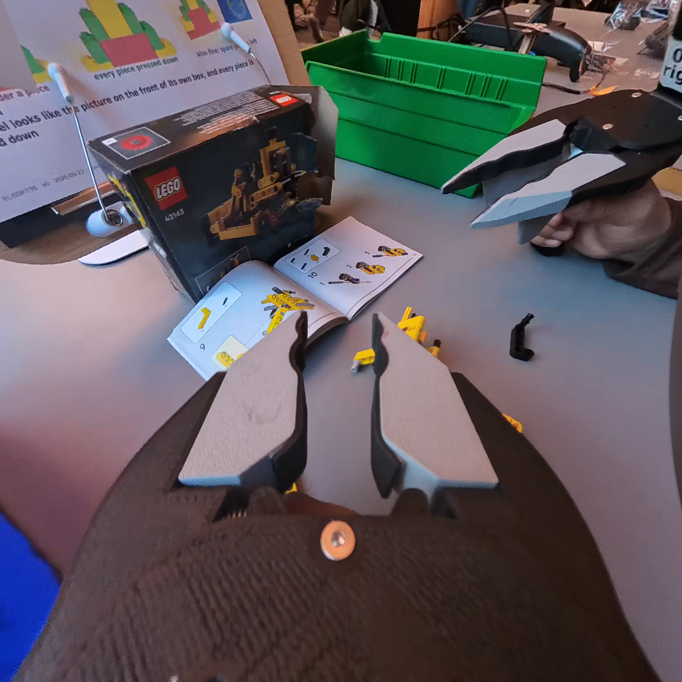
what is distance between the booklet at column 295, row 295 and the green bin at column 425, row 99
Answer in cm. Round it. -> Looks like 27cm.
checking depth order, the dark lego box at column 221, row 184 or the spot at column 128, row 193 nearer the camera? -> The spot at column 128, row 193, by the look of it.
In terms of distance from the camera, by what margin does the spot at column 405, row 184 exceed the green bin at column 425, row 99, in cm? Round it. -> The spot at column 405, row 184 is farther by 7cm.
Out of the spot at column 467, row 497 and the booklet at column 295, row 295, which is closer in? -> Pretty sure it's the spot at column 467, row 497.
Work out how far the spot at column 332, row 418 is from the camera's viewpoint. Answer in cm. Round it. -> Close to 20cm.
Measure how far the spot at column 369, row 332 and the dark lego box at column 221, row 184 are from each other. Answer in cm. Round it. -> ~15cm
